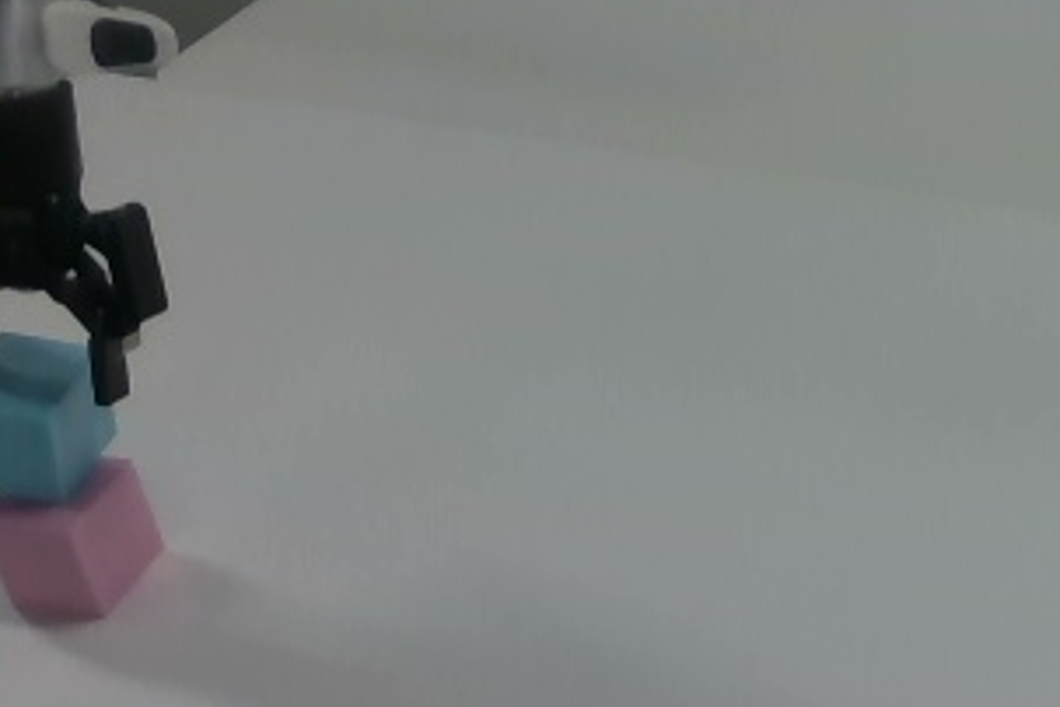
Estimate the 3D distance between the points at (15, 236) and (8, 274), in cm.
2.6
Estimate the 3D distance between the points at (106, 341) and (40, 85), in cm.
13.3
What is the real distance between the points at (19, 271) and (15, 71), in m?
0.11
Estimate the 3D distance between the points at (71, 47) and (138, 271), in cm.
11.7
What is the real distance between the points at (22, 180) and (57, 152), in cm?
2.3
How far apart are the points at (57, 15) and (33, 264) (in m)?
0.13
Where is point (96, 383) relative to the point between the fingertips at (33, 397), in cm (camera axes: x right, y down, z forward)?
4.2, -0.9, -2.6
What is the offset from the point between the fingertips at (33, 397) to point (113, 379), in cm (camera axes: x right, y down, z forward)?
5.0, -1.0, -2.5
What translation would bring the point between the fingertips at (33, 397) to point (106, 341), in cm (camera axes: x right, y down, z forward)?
4.9, -3.0, -3.0
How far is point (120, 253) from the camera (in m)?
1.06
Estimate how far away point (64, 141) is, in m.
1.07
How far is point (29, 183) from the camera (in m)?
1.05
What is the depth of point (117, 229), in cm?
106.4
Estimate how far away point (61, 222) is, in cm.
107.1
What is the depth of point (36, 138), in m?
1.05
